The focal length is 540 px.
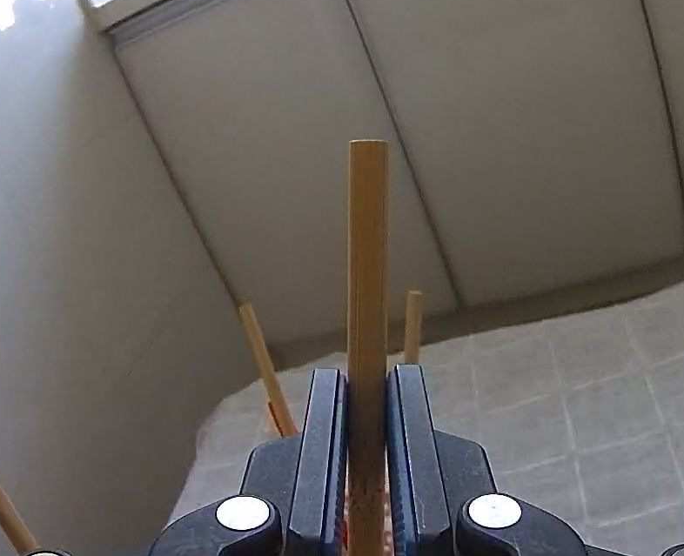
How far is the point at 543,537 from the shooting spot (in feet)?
0.240

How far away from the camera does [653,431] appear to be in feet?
1.337

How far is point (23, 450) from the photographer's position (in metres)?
0.623

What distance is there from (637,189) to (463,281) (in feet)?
1.073

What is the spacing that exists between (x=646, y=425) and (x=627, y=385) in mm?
46

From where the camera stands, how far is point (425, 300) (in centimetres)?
105.3

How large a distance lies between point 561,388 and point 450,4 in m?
0.565

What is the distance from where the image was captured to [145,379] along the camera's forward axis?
0.846 meters

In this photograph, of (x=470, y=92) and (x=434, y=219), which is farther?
(x=434, y=219)

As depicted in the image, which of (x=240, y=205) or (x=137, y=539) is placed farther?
(x=240, y=205)

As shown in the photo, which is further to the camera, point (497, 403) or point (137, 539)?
point (137, 539)

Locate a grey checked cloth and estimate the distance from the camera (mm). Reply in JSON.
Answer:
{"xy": [668, 409], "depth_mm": 417}

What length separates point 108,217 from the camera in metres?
0.836

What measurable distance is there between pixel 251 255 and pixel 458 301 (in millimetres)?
361

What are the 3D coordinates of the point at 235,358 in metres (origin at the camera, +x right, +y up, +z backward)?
(-0.187, -0.144, -1.068)

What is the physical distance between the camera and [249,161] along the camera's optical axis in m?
0.956

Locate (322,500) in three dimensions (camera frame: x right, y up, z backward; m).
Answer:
(-0.003, -0.032, -0.084)

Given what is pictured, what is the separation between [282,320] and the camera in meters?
1.112
